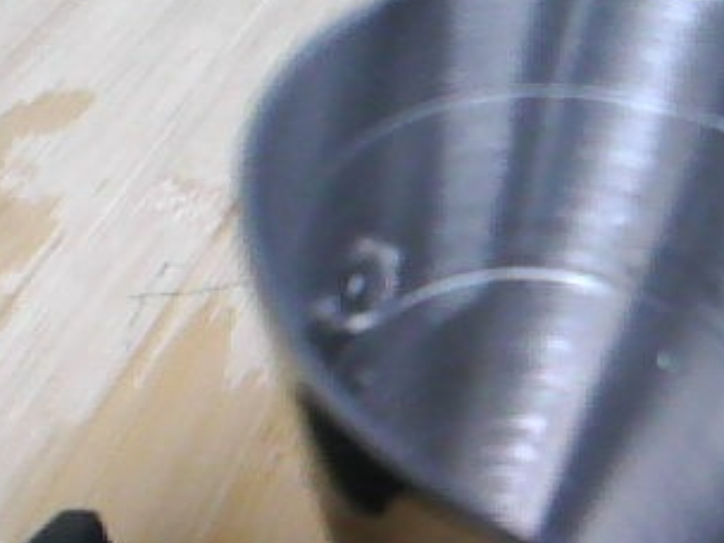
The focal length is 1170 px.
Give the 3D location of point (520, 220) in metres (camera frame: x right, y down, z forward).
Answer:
(0.012, -0.004, 0.085)

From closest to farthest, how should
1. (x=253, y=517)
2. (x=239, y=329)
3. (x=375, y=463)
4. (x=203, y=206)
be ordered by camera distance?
1. (x=375, y=463)
2. (x=253, y=517)
3. (x=239, y=329)
4. (x=203, y=206)

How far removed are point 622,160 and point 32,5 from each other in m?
0.21

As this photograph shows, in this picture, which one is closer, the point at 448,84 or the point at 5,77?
the point at 448,84

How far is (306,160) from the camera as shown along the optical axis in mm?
69

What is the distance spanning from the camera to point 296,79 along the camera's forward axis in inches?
2.60

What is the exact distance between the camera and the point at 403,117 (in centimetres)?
7.5

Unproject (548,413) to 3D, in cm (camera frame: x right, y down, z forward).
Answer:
(1.5, 1.1, 9.3)

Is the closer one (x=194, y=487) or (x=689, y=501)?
(x=689, y=501)

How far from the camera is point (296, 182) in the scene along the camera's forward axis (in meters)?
0.07

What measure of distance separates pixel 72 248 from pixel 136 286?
0.047 feet

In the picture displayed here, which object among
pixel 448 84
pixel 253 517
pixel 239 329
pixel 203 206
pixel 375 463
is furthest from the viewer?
pixel 203 206

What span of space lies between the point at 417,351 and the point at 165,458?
0.10 metres

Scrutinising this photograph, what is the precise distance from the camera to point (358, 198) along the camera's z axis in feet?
0.24

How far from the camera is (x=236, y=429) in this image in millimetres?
188

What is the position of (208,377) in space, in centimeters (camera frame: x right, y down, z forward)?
(-2.5, 1.7, 19.4)

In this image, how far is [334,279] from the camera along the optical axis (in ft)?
0.25

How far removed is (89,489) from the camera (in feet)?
0.58

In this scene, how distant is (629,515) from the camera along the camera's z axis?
0.303 feet

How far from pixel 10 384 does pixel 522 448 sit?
116mm

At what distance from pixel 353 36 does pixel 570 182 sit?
23mm

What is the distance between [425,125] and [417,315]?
1.5 centimetres

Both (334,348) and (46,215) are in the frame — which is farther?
(46,215)
